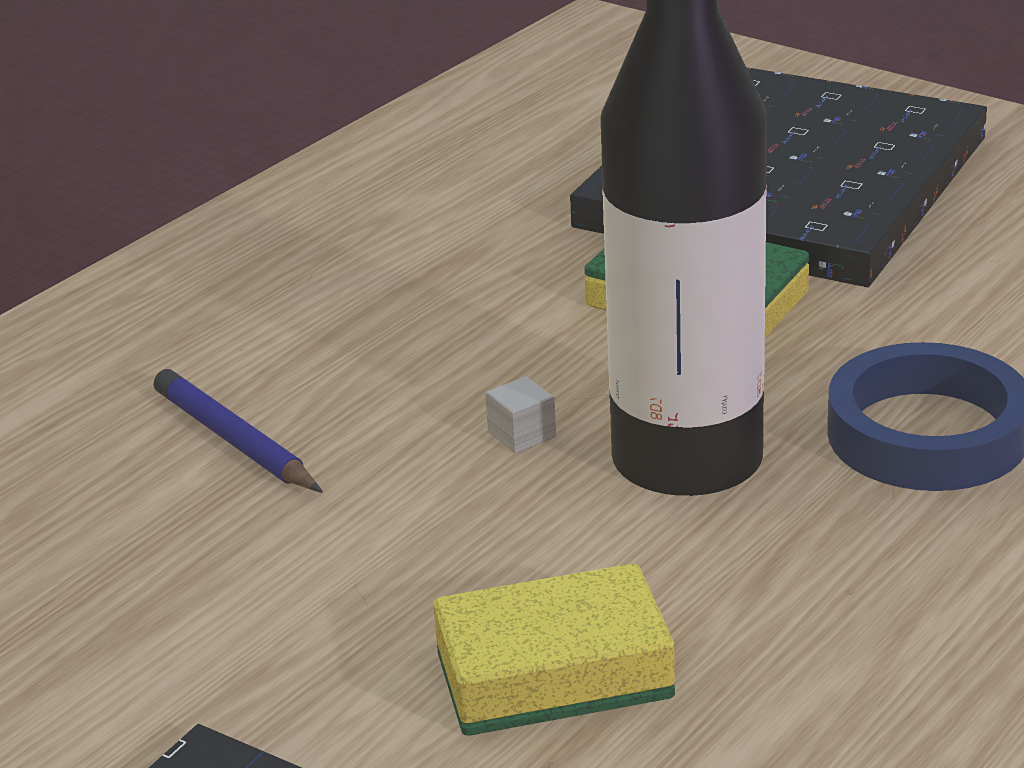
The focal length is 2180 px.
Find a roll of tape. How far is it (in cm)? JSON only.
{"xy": [923, 452], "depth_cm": 104.4}
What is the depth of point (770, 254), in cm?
121.0
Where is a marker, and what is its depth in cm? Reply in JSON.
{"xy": [234, 429], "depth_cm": 111.0}
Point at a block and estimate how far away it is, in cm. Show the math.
Location: (520, 414)
Endpoints: (488, 427), (554, 401)
Size in pixels = √((554 − 488)² + (427 − 401)²) = 71 px
True size ≈ 3.8 cm
Depth = focal length × true size ÷ size in pixels = 2180 × 3.8 ÷ 71 = 116.7 cm
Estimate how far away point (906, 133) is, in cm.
133.7
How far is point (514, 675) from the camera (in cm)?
90.8
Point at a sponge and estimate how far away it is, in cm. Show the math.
Location: (553, 649)
Endpoints: (442, 668), (666, 627)
Size in pixels = √((666 − 442)² + (668 − 627)²) = 228 px
True size ≈ 9.7 cm
Depth = focal length × true size ÷ size in pixels = 2180 × 9.7 ÷ 228 = 92.7 cm
